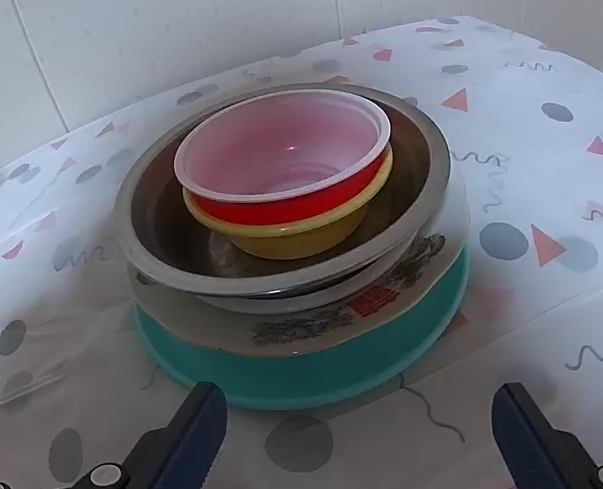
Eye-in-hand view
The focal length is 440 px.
[request] What depth would a depth sensor at the camera report for the surface at (498, 204)? Round it. Don't use digits.
[reply] Twenty-six centimetres
[request] How far away from the viewer does the surface at (39, 368) sit? Round it. Don't use digits.
[reply] Twenty-four centimetres
[request] Verify: the surface at (403, 61) has smaller depth from the camera than the surface at (463, 337). (Y/N)
[reply] N
[request] From where this photo was taken, how far away is the surface at (148, 283)? Round it. Don't use digits.
[reply] Twenty-two centimetres
[request] Any idea how far the surface at (498, 204) is from the surface at (386, 225)? Round it. Don't use digits.
[reply] Eleven centimetres
[request] How far into the scene is the surface at (156, 274), counting from the camera? Round it. Don't use digits.
[reply] Eighteen centimetres
